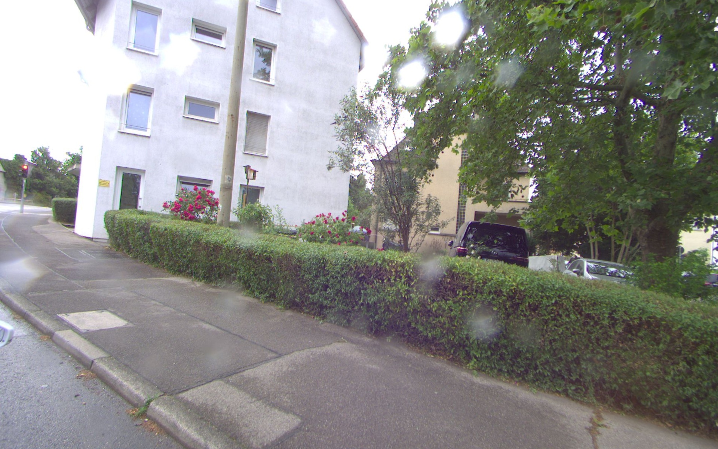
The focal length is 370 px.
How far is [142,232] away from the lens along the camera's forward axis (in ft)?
28.2

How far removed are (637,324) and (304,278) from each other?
12.7 feet

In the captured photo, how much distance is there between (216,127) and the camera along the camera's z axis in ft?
44.4

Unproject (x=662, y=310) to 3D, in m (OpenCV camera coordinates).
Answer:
(2.53, 0.61, 3.10)

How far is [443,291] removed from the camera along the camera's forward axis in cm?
423

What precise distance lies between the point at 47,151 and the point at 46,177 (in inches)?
184

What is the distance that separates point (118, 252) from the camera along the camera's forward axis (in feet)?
33.4

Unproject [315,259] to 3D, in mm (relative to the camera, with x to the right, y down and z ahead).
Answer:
(-640, 344, 5212)

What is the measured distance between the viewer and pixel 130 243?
365 inches

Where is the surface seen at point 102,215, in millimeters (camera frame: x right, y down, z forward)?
(-8530, -605, 12174)

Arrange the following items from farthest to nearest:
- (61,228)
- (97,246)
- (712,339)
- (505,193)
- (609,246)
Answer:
(609,246) > (61,228) > (97,246) > (505,193) > (712,339)

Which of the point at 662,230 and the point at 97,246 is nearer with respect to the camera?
the point at 662,230

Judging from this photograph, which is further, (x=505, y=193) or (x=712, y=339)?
(x=505, y=193)

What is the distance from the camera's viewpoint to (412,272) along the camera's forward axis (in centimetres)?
435

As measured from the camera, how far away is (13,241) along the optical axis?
10258 mm

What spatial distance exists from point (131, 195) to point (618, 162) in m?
21.1

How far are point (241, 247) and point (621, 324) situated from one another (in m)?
5.26

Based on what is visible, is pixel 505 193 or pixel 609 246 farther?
pixel 609 246

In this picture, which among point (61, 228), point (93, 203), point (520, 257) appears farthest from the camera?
point (61, 228)

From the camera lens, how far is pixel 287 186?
1455 cm

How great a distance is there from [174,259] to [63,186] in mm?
76196

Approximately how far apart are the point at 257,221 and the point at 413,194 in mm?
3969

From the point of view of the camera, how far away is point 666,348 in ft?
9.92
